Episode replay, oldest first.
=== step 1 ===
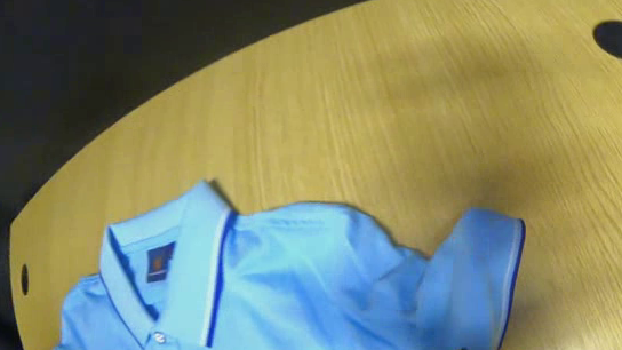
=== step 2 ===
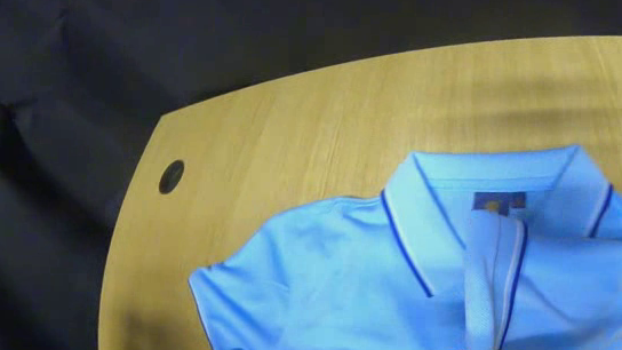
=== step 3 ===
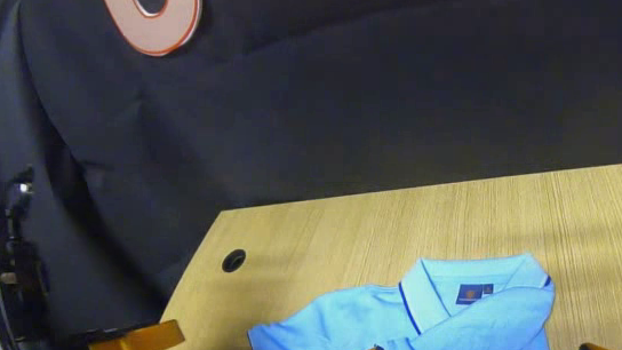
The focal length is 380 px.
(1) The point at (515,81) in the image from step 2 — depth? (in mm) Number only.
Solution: 297
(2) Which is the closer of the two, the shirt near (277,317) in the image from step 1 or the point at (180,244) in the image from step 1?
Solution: shirt near (277,317) in the image from step 1
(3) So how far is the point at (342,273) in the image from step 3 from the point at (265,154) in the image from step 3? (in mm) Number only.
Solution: 245
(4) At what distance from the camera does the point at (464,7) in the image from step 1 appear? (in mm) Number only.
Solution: 271
